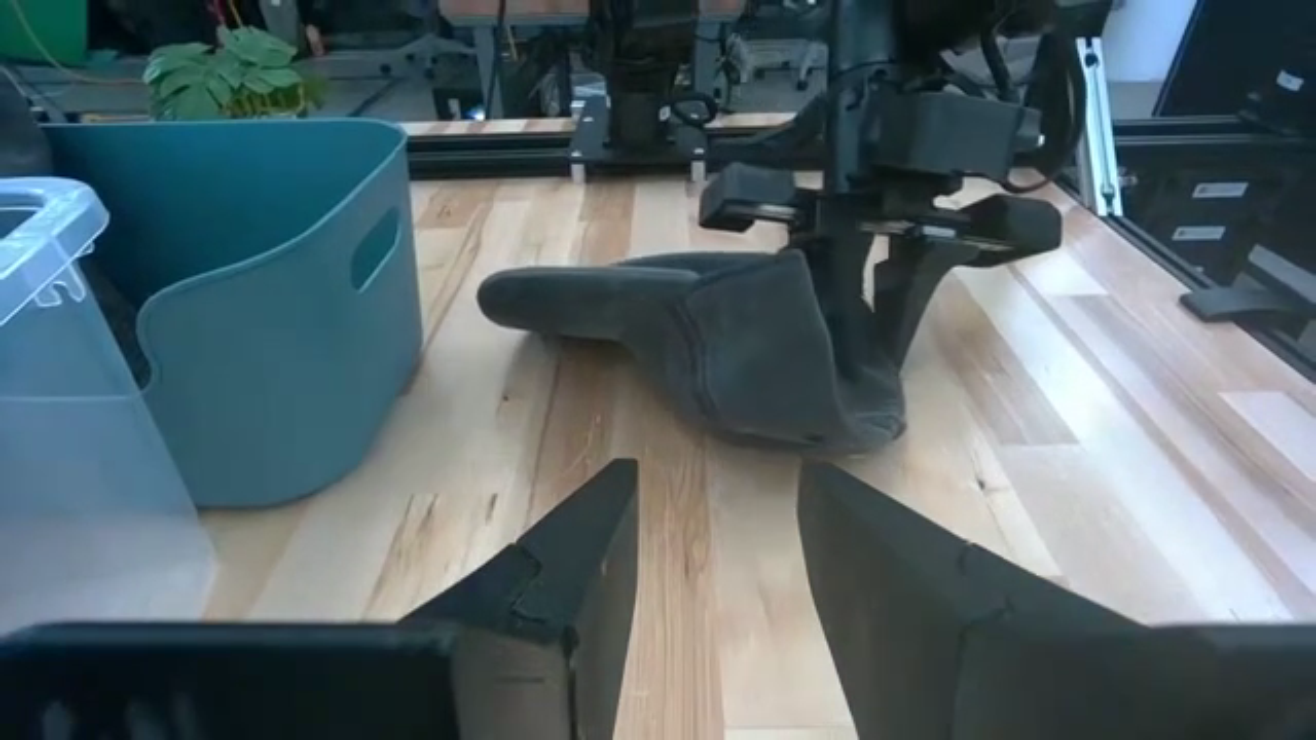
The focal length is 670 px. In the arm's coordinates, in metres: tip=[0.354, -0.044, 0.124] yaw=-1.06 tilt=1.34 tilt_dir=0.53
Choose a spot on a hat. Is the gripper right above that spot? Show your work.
Hat: at (761, 352)
Going straight down, the gripper lands: below the picture
Error right in the picture ~ 0.024 m
Error up in the picture ~ 0.146 m
Picture right, in the arm's axes = (cos(yaw), sin(yaw)) = (cos(-1.06), sin(-1.06)) = (0.489, -0.872)
Picture up, in the arm's axes = (-sin(yaw), cos(yaw)) = (0.872, 0.489)
Move = error right * picture right + error up * picture up = 0.024 * (0.489, -0.872) + 0.146 * (0.872, 0.489) = (0.139, 0.050) m
Target = tip + move = (0.354, -0.044) + (0.139, 0.050) = (0.493, 0.006) m
Length of the move = sqrt(0.139**2 + 0.050**2) = 0.148 m
Lined up (within 0.02 m)? 0.148 >= 0.02, so no
